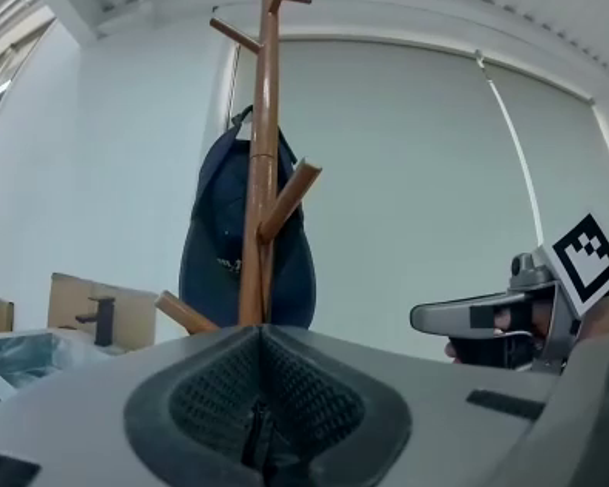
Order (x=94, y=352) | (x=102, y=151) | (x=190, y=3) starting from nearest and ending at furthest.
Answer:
(x=94, y=352) → (x=102, y=151) → (x=190, y=3)

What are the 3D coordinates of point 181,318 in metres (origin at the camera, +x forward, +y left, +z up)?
(0.186, 0.107, -0.070)

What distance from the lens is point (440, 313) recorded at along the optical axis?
0.209 metres

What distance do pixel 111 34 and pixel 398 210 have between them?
97.59 inches

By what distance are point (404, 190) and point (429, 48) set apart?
49.31 inches

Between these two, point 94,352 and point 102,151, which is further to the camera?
point 102,151

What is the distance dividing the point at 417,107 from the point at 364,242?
0.922 metres

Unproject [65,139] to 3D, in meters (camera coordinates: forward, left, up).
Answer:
(0.846, 1.396, 0.593)

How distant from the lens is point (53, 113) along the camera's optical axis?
0.870 m

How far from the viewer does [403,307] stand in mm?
1054

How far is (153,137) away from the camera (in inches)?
34.03

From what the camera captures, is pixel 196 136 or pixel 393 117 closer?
pixel 196 136

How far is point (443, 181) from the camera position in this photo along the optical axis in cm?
117.1

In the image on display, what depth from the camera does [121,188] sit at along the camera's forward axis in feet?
2.676

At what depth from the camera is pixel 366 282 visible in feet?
3.482

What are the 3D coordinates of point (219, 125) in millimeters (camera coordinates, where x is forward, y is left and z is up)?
(1058, 428, 616)

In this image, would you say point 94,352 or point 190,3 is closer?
point 94,352

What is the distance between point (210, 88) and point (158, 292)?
0.975 meters

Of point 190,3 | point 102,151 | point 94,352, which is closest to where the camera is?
point 94,352

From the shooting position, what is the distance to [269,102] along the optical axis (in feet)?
0.846

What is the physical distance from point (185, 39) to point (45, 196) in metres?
1.304

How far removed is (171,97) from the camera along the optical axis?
0.912m

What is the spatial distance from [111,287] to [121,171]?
53.6cm
